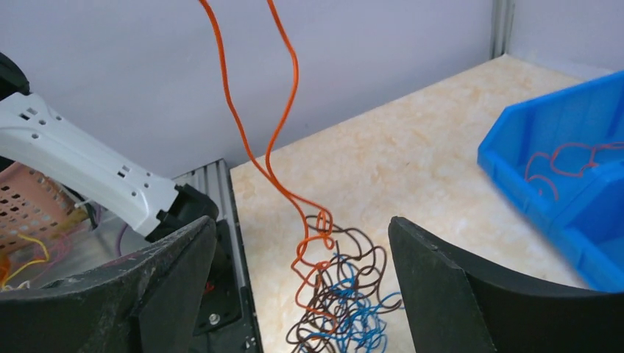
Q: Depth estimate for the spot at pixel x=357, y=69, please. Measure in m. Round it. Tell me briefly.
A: I'd say 0.72 meters.
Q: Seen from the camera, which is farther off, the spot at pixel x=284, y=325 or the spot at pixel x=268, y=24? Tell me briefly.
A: My answer is the spot at pixel x=268, y=24.
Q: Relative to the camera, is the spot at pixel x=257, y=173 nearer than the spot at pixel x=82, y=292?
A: no
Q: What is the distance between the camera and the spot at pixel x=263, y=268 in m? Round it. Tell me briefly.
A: 0.48 meters or so.
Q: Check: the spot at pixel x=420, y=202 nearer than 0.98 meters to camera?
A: yes
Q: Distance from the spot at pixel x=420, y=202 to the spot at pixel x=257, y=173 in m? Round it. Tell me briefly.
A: 0.33 meters
